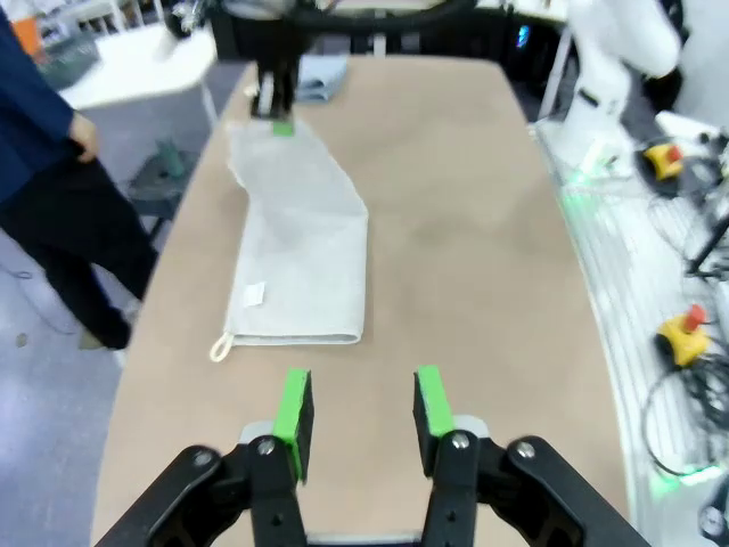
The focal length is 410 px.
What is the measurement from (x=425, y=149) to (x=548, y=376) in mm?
417

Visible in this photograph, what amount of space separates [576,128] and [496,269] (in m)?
0.51

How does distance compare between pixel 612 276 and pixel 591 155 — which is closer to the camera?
pixel 612 276

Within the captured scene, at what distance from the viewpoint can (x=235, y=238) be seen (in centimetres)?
56.3

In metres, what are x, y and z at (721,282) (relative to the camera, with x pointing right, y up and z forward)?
(0.730, -0.004, 0.617)

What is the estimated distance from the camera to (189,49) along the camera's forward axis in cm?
100.9

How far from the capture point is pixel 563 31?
155.1 centimetres

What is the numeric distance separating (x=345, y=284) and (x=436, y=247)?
0.13 m

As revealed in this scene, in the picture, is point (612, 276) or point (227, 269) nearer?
point (227, 269)

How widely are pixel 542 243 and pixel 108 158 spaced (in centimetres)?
249.6

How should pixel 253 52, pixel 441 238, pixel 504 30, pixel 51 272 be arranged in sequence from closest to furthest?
pixel 253 52 < pixel 441 238 < pixel 51 272 < pixel 504 30

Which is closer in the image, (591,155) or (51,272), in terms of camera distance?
(591,155)

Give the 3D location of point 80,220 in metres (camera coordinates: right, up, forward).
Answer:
(-0.673, 0.142, 0.816)

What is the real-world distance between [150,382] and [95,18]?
12.554 ft

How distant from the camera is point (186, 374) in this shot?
1.467 ft

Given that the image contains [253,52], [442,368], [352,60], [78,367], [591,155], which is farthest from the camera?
[78,367]

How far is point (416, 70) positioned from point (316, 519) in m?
0.87

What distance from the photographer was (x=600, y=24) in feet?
1.89

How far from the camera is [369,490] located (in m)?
0.38

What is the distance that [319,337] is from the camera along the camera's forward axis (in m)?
0.48

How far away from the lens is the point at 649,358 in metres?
0.59

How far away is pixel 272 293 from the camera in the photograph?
50.8cm

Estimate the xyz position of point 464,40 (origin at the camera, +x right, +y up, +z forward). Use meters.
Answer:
(0.497, 1.188, 1.776)
